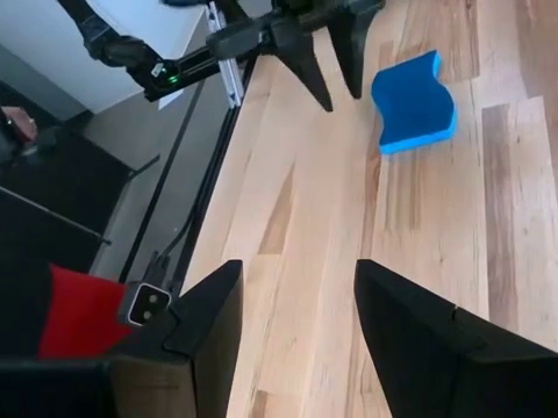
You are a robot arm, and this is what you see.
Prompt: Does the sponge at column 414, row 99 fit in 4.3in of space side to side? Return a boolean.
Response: true

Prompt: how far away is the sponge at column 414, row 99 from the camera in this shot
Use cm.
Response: 36.3cm

